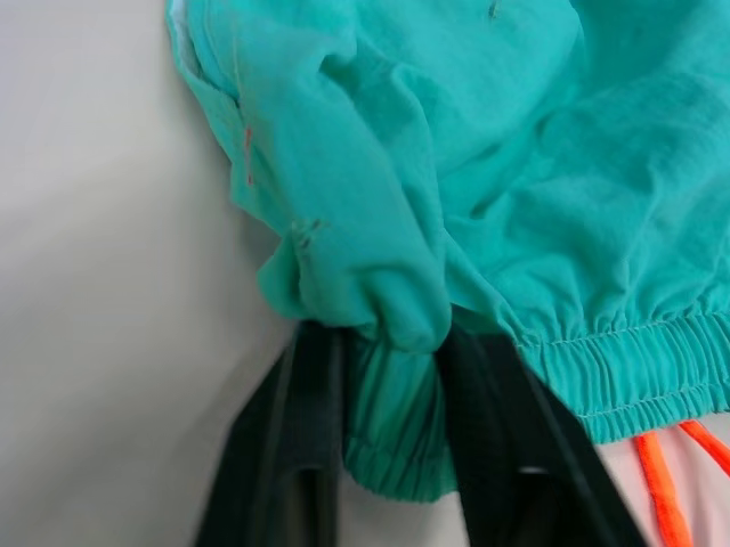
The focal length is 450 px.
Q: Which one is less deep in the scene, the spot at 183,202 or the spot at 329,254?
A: The spot at 329,254.
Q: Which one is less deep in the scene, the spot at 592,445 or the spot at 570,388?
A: The spot at 592,445.
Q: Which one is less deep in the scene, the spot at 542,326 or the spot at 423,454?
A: The spot at 423,454.
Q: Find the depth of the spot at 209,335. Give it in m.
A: 0.100 m.
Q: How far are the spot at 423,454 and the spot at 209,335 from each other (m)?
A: 0.053 m.
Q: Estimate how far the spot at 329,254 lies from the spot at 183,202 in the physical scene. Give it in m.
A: 0.056 m.
